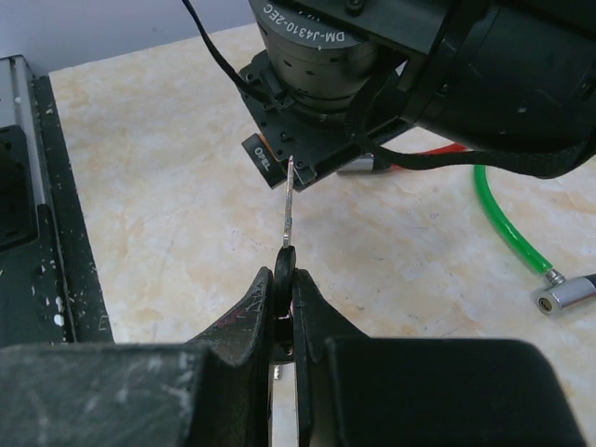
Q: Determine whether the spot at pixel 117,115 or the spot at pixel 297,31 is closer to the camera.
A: spot at pixel 297,31
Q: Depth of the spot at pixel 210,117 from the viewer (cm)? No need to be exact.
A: 47
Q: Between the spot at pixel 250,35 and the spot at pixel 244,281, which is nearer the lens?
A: spot at pixel 244,281
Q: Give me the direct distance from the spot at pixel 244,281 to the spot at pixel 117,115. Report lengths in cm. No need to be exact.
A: 31
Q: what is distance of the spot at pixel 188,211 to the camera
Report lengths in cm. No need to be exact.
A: 37
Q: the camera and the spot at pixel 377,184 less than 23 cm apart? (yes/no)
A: no
